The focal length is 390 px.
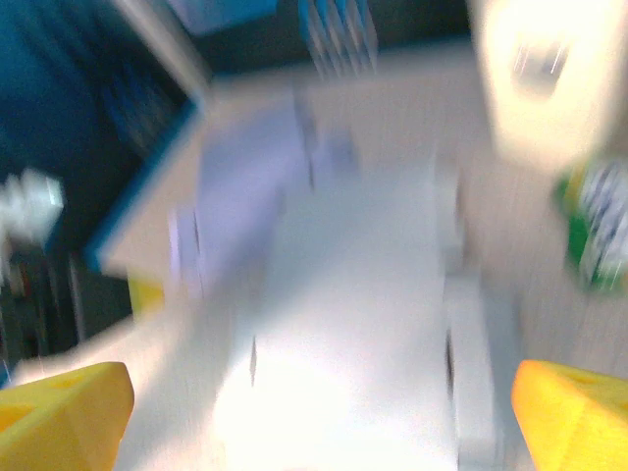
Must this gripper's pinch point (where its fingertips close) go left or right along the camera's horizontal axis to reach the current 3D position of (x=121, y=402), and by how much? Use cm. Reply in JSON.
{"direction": "left", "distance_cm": 4.7}

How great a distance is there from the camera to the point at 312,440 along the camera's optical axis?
0.35m

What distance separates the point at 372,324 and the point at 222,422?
0.620 feet

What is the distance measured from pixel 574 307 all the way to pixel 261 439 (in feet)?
1.01

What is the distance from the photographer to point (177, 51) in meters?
0.81

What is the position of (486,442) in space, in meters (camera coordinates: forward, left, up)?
(0.296, -0.133, -0.158)

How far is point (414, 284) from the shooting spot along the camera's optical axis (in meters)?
0.40

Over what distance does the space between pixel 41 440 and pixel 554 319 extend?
1.187 ft

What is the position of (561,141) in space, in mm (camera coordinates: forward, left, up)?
(375, -243, 96)

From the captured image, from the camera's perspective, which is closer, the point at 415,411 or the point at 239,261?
the point at 415,411

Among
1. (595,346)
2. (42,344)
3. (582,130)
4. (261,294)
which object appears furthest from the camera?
(261,294)

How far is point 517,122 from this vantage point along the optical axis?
0.39m

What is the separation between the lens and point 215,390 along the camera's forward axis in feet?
1.40

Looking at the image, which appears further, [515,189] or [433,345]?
[515,189]

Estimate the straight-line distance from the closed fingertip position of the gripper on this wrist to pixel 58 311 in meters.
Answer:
0.23

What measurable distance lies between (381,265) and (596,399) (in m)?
0.36

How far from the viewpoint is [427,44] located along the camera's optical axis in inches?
24.11

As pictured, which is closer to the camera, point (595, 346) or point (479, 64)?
point (595, 346)

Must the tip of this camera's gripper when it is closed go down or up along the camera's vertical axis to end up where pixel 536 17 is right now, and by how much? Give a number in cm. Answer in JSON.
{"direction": "up", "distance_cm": 20.5}

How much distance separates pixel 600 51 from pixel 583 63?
0.01m

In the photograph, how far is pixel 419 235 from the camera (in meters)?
0.43

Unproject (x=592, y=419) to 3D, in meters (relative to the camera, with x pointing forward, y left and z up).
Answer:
(0.068, -0.049, -0.032)

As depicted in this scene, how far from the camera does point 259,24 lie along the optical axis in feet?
2.29

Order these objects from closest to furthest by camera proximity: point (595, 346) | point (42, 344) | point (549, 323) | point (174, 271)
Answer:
point (42, 344) < point (595, 346) < point (549, 323) < point (174, 271)

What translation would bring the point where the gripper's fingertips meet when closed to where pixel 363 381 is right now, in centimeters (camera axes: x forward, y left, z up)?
(27.1, -4.4, -10.0)

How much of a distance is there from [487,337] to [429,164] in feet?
0.74

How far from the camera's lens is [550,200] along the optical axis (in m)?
0.38
